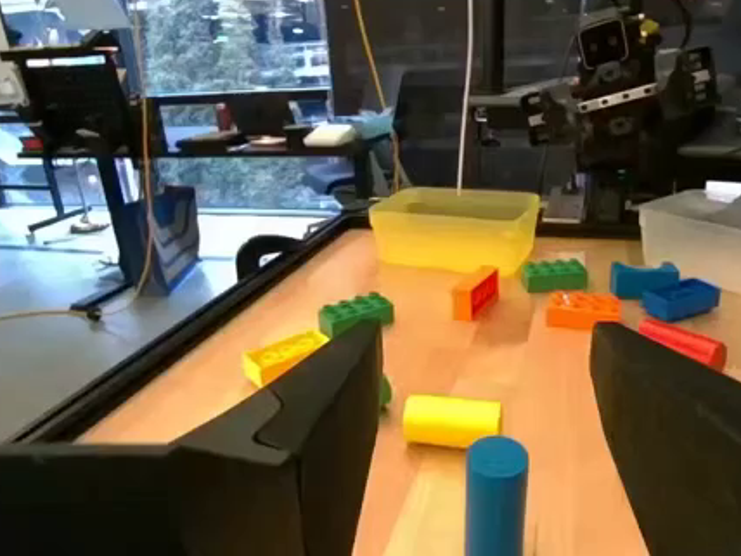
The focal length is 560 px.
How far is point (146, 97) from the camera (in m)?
2.248
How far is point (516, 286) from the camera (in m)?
0.596
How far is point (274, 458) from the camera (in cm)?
5.8
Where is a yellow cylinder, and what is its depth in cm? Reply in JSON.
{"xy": [449, 423], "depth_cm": 34.9}
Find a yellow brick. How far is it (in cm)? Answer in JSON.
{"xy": [262, 366], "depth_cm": 42.8}
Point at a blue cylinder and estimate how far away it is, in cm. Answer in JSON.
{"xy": [496, 452], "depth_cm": 26.6}
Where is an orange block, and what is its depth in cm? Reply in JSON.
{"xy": [577, 310], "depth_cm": 49.8}
